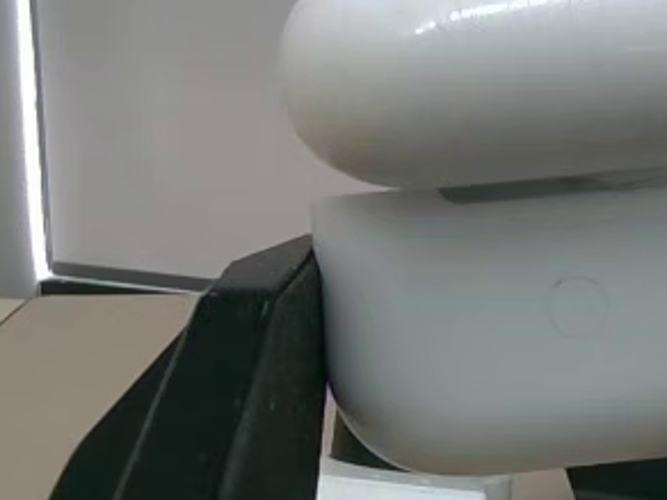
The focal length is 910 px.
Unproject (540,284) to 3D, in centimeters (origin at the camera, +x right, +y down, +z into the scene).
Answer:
(2.0, 0.3, 8.6)

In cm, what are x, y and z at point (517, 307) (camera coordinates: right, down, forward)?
(1.8, 0.6, 8.6)

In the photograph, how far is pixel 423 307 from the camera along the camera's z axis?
0.288ft

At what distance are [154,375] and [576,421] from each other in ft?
0.132

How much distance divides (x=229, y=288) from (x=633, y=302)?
3.8 centimetres

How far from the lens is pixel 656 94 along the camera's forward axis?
76mm

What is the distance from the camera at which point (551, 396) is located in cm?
8.6

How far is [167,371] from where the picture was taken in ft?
0.244

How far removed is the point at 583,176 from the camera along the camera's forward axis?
86 millimetres

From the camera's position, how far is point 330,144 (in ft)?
0.267

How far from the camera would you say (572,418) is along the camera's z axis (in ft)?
0.284

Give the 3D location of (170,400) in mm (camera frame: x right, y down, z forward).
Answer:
(-12, 11, 70)

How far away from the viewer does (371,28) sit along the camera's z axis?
0.254 feet

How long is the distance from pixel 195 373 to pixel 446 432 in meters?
0.027

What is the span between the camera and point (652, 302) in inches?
3.35
